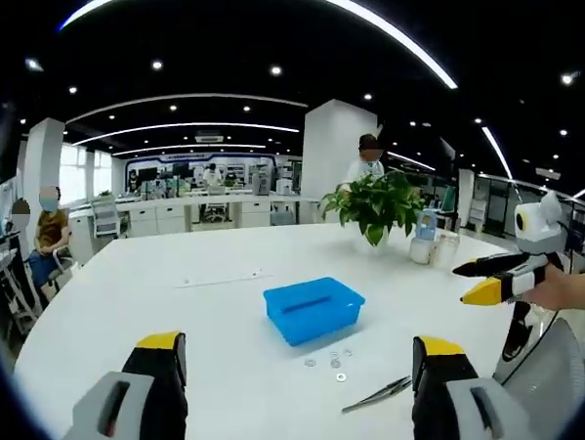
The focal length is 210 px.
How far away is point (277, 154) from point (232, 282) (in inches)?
223.01

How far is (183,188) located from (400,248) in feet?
14.641

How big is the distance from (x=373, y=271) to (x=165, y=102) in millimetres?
4236

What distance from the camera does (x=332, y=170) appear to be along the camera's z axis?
310.1 centimetres

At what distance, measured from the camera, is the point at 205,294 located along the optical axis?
1.450 feet

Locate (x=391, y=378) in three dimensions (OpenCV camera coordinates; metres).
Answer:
(0.148, 0.237, 0.215)

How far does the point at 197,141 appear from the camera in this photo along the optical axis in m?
4.640

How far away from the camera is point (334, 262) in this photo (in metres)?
0.680

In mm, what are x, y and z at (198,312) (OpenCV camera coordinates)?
(-201, 190, 371)

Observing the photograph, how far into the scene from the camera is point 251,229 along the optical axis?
1.069 metres

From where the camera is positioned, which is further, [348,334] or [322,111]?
[322,111]

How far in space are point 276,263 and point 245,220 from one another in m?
2.167

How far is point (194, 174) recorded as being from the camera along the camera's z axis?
4627 millimetres

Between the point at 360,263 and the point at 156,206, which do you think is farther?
the point at 156,206

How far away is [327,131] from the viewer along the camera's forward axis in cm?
312.2

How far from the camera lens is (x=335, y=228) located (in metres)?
1.171

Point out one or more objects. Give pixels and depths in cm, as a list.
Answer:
- tweezers [378,395]: 18.8 cm

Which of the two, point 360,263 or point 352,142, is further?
point 352,142
